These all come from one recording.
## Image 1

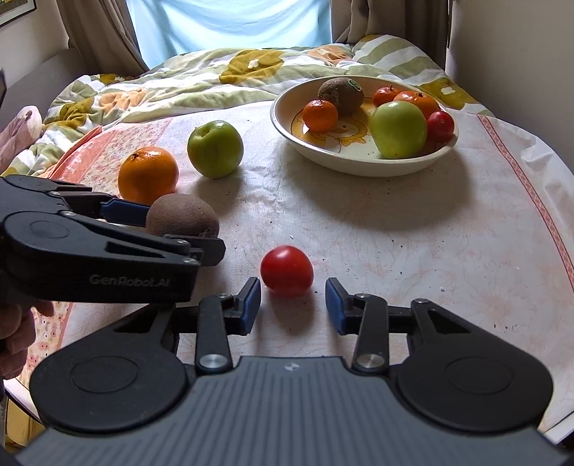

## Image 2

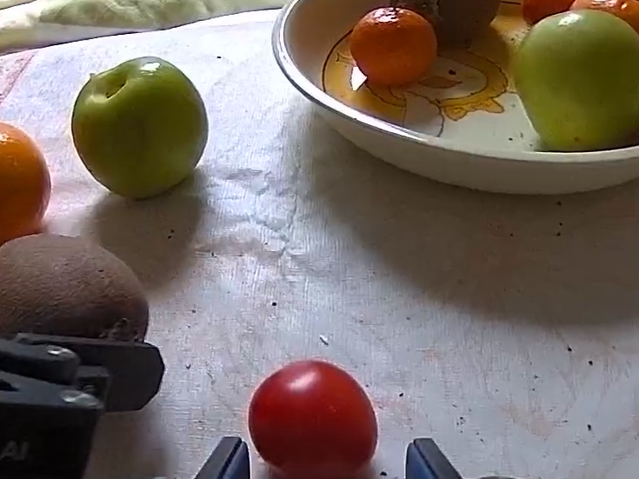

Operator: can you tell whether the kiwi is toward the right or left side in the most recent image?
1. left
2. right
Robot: 1
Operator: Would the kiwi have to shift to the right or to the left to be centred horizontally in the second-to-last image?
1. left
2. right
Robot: 2
